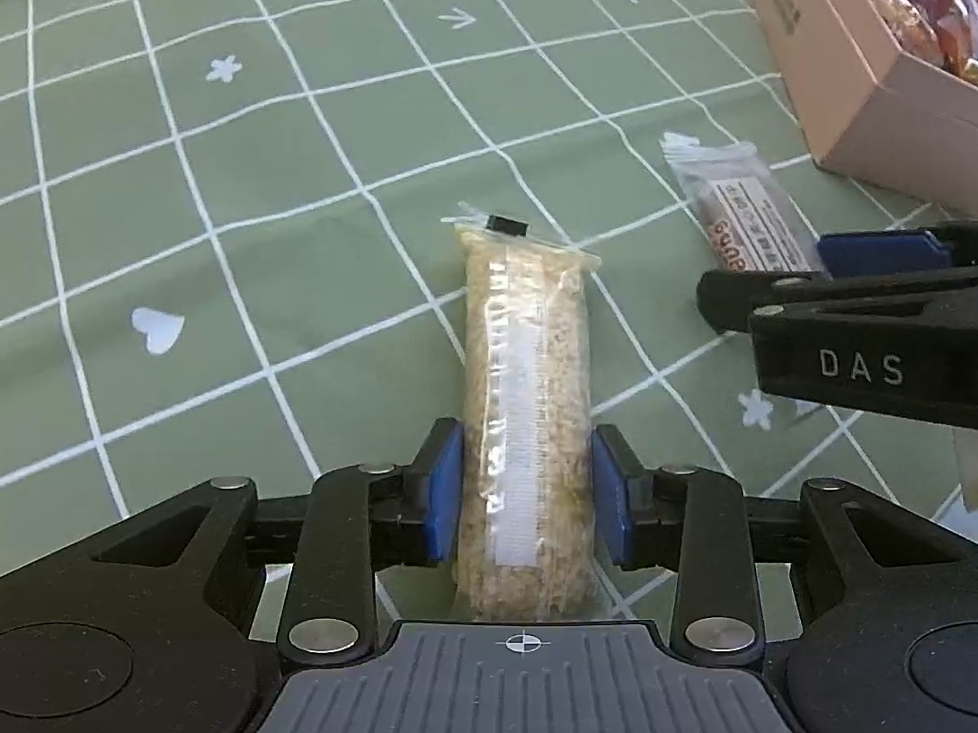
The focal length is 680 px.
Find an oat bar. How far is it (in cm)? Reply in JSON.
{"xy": [526, 404], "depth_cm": 14.9}
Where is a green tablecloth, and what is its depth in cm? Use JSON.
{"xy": [178, 117], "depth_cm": 20.6}
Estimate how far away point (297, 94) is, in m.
0.223
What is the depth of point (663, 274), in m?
0.215
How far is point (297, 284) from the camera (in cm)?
18.2
